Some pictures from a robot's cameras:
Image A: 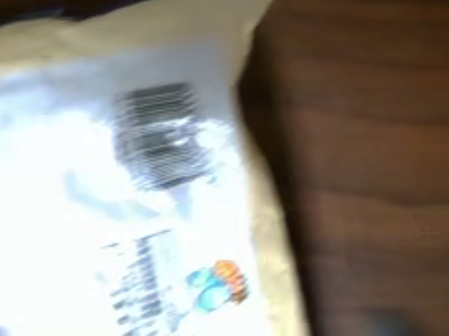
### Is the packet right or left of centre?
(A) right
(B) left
(B)

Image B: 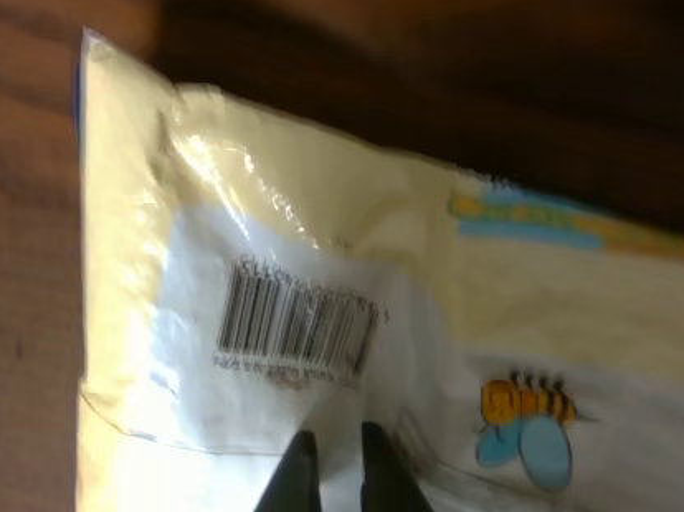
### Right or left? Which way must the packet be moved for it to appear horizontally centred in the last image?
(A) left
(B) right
(A)

